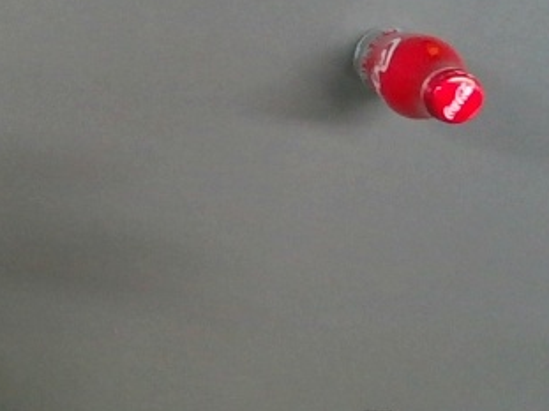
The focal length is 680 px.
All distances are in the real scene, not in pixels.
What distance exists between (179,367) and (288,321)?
107mm

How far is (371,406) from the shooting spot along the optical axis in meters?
0.627

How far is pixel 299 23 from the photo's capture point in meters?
0.518

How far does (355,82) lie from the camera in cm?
53.5

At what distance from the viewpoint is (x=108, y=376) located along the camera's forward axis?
1.982ft

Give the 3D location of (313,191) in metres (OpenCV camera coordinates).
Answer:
(0.030, -0.012, 0.561)

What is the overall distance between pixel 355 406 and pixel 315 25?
13.29 inches

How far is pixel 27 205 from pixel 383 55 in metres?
0.311

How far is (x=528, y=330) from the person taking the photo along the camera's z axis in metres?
0.612

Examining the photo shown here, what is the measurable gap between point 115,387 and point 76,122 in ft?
0.803

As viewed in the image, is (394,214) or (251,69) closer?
(251,69)

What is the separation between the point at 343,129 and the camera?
54.6 centimetres

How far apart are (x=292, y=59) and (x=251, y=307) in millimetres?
213

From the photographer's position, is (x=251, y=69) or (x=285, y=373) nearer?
(x=251, y=69)

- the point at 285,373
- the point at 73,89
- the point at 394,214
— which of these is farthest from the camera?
the point at 285,373

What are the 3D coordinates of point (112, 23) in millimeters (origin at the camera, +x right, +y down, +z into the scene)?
(-124, -140, 509)

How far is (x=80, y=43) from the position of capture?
51.2 centimetres

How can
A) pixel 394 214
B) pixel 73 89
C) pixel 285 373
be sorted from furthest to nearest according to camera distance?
1. pixel 285 373
2. pixel 394 214
3. pixel 73 89

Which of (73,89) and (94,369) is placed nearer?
(73,89)

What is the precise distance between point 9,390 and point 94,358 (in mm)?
88

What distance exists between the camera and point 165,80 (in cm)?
52.5

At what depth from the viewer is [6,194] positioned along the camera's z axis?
0.545 meters

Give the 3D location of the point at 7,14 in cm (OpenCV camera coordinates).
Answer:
(-20.5, -14.7, 50.1)
